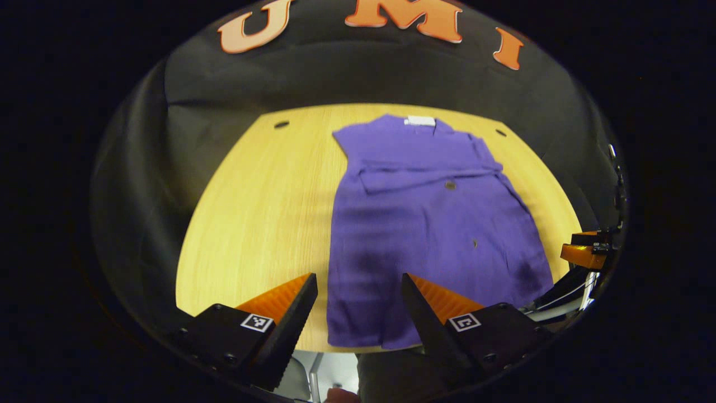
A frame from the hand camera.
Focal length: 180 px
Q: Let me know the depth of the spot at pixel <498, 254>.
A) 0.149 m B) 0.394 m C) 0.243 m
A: C)
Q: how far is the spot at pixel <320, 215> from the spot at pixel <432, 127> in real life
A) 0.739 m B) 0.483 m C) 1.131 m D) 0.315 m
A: B)
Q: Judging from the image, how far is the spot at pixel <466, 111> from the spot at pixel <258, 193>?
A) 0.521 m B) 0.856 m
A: B)
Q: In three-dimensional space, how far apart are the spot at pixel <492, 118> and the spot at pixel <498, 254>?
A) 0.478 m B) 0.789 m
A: B)
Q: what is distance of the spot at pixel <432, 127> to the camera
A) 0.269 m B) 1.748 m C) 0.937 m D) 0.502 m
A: D)
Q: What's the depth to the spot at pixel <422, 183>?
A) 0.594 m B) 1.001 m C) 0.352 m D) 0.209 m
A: C)
